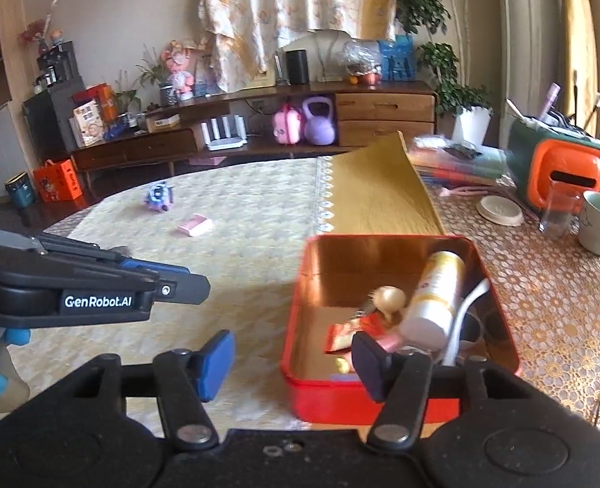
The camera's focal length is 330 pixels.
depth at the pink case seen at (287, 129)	1.73 m
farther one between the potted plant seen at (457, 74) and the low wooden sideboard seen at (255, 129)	the low wooden sideboard
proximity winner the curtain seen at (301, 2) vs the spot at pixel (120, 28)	the curtain seen at (301, 2)
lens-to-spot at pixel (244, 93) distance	1.77 m
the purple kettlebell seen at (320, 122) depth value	1.68 m
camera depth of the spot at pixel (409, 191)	0.54 m
